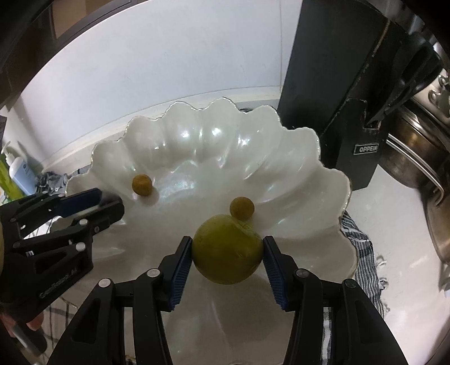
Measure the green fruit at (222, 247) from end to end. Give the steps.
True size ≈ 4.7 cm
Edge pixels: (199, 226), (252, 274)
Size in pixels = √((252 - 199)² + (274 - 226)²) = 72 px
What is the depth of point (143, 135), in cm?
20.7
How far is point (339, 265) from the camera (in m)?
0.083
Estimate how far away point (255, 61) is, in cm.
21.1
